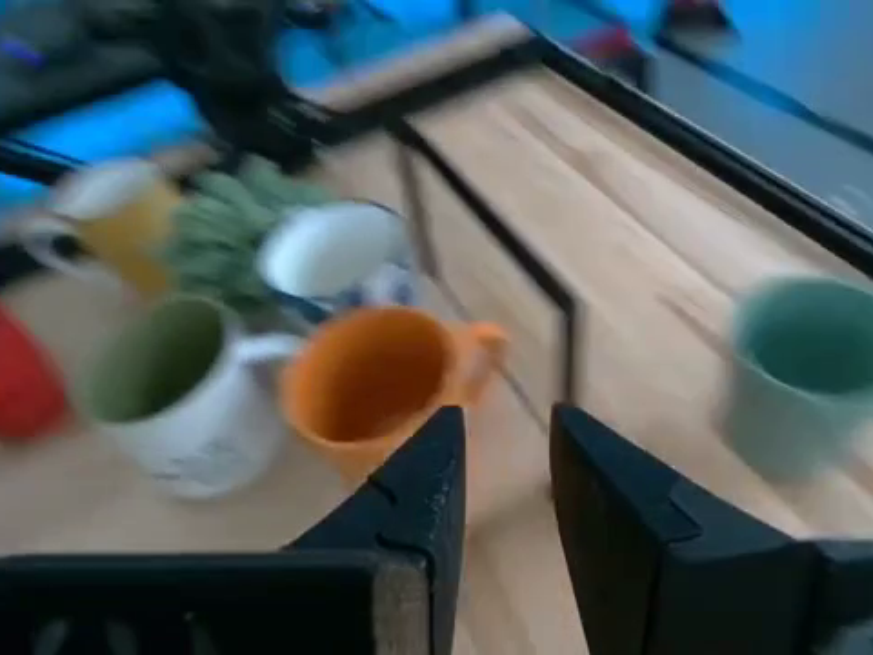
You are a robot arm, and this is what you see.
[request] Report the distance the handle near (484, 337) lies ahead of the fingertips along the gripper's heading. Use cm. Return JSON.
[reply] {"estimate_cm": 19.4}
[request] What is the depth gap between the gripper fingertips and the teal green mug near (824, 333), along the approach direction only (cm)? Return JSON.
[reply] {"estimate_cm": 22.6}
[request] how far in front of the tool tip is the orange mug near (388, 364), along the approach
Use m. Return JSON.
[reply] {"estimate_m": 0.207}
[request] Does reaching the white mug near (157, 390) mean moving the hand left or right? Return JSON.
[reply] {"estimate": "left"}
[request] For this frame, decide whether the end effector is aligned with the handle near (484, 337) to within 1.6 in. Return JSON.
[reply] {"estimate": false}
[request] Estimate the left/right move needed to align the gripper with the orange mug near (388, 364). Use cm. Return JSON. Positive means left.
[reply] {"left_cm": 4.8}
